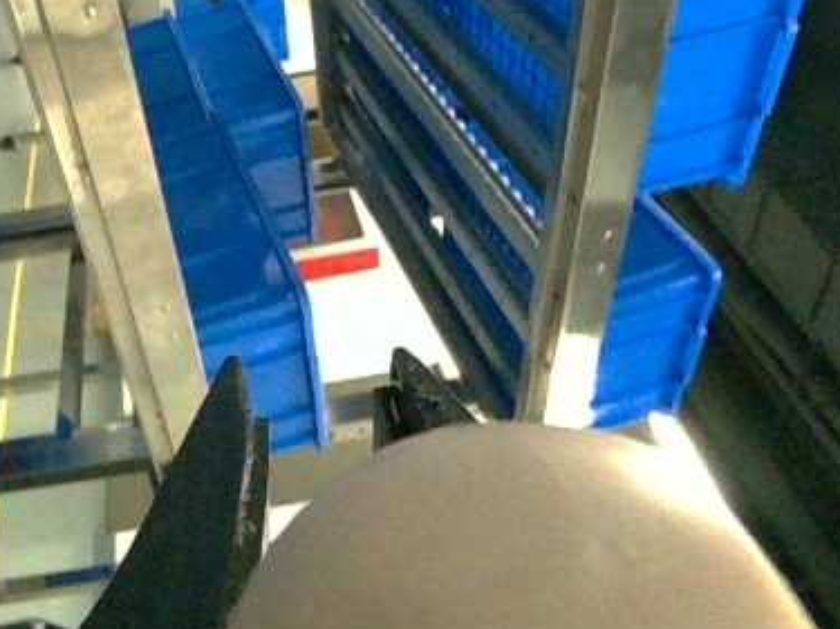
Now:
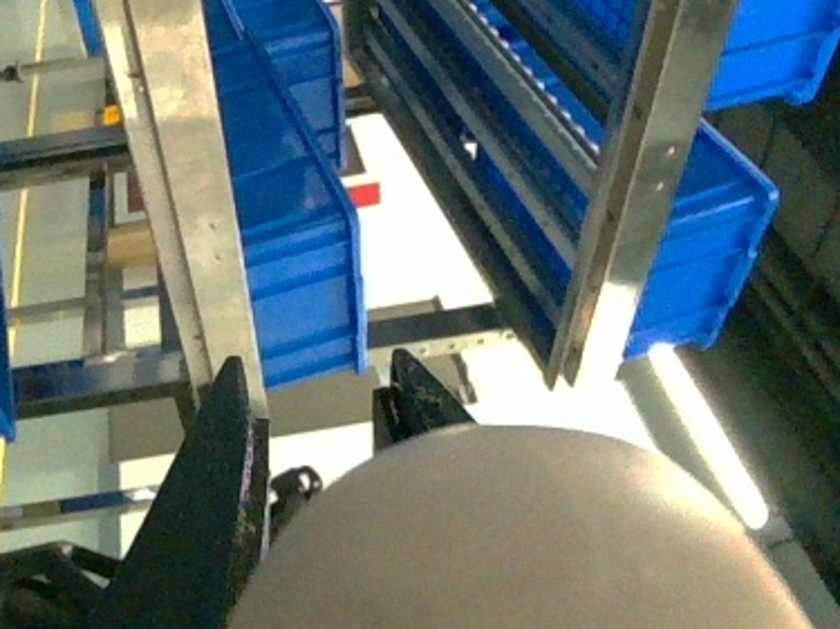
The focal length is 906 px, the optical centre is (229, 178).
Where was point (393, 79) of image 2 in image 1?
[365, 155]
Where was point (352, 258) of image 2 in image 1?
[306, 336]
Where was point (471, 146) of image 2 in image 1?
[437, 223]
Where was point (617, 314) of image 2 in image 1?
[571, 391]
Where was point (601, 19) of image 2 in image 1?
[541, 105]
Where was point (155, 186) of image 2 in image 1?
[107, 270]
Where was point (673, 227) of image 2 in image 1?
[620, 305]
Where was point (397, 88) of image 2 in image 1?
[370, 164]
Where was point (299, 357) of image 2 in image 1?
hidden
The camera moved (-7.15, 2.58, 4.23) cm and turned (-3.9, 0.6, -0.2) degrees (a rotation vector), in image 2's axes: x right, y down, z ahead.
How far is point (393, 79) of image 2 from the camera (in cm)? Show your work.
Match in image 1: (365, 155)
Lens distortion: small
With the camera's turn undone = (365, 155) rotated by (3.9, -0.6, 0.2) degrees = (356, 94)
Disparity in x = 356 - 393 = -37 px
Pixels from centre = 356 - 229 = 127 px
Depth = (focal length × move right - pixels from centre × move ahead) / disparity = (906 × (-7.15) - 127 × 4.23) / (-37) = (-6477.9 - 537.21) / (-37) = -7015.11 / (-37) = 189.6 cm
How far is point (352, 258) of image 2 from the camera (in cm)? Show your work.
Match in image 1: (306, 336)
Lens distortion: small
With the camera's turn undone = (306, 336) rotated by (3.9, -0.6, 0.2) degrees = (295, 273)
Disparity in x = 295 - 352 = -57 px
Pixels from centre = 295 - 229 = 66 px
Depth = (focal length × move right - pixels from centre × move ahead) / disparity = (906 × (-7.15) - 66 × 4.23) / (-57) = (-6477.9 - 279.18) / (-57) = -6757.08 / (-57) = 118.5 cm
